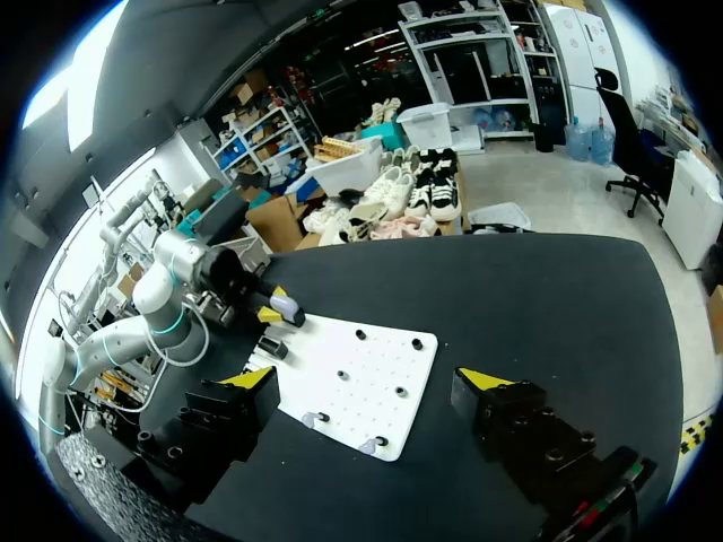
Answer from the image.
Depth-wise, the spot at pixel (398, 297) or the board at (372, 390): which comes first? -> board at (372, 390)
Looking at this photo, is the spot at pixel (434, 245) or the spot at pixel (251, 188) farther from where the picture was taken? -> spot at pixel (251, 188)
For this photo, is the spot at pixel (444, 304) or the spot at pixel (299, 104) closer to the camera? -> spot at pixel (444, 304)
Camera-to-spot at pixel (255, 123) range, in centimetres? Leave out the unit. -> 285.8
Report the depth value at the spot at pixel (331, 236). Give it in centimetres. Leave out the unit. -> 99.7
